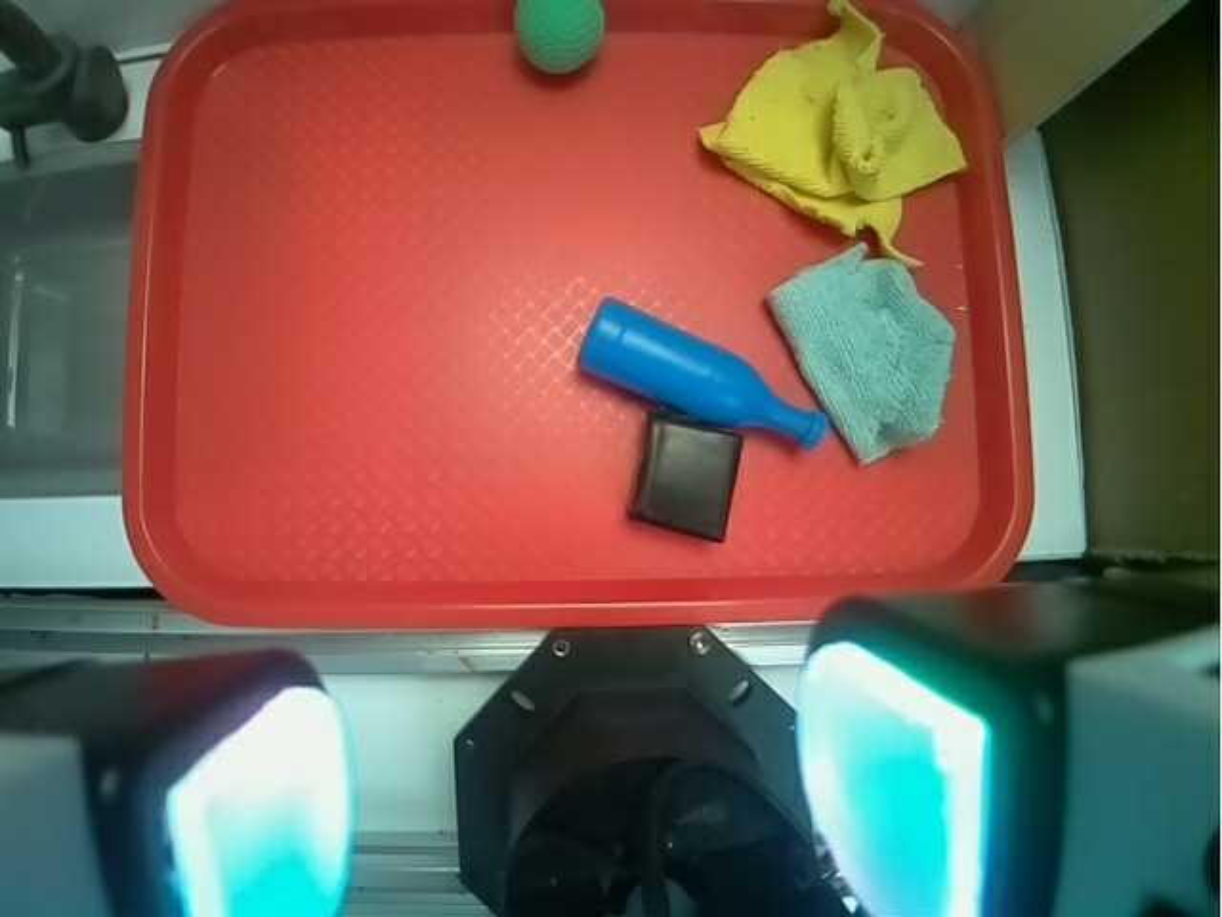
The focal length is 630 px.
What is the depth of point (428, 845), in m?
0.29
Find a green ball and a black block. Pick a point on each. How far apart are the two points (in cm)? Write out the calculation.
Green ball: pixel (558, 29), depth ~ 26.4 cm
Black block: pixel (688, 480), depth ~ 27.5 cm
Offset in the image plane ~ 20.3 cm
Depth offset = 27.5 - 26.4 = 1.1 cm
Total distance = sqrt(offset in the image plane**2 + depth offset**2) = sqrt(20.3**2 + 1.1**2) = 20.3 cm
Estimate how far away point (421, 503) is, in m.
0.29
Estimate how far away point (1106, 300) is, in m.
0.29
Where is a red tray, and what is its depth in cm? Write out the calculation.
Position in the image: (384, 537)
Edges: (578, 77), (578, 623)
Apparent size = 623 - 77 = 546 px
True size ~ 25.7 cm
Distance from the camera = focal length * true size / apparent size = 630 * 25.7 / 546 = 29.7 cm
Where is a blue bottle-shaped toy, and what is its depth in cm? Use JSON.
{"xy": [701, 375], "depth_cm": 26.6}
